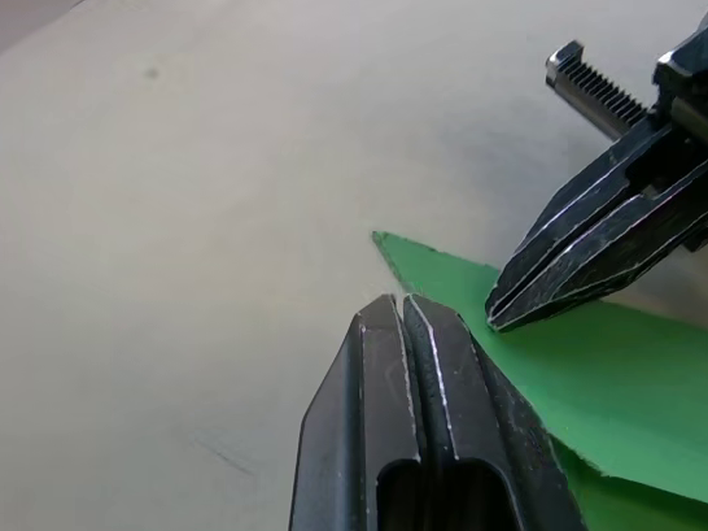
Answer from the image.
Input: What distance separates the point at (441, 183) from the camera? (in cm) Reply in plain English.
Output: Estimated at 17.5 centimeters.
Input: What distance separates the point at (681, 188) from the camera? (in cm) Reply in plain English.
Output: Estimated at 13.0 centimeters.
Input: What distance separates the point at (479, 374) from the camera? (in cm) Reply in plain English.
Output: Estimated at 7.0 centimeters.
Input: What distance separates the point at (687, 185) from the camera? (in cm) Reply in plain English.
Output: Estimated at 12.9 centimeters.
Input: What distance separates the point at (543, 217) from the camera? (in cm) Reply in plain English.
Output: Estimated at 14.5 centimeters.
